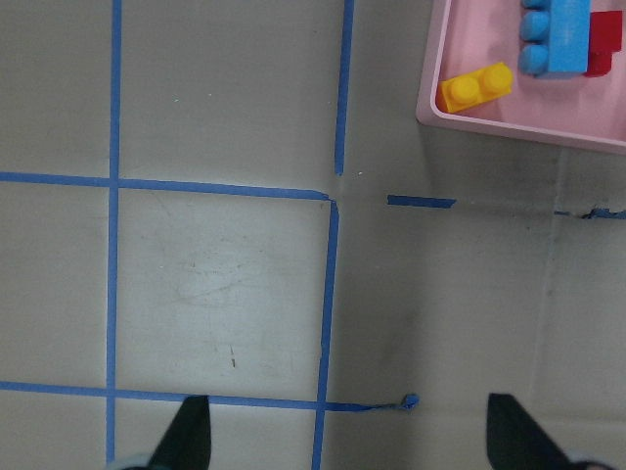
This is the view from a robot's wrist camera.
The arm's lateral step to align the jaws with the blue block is 21.7 centimeters right.
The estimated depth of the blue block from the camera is 43.7 centimeters.
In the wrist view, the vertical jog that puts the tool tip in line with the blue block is 22.9 centimeters up.
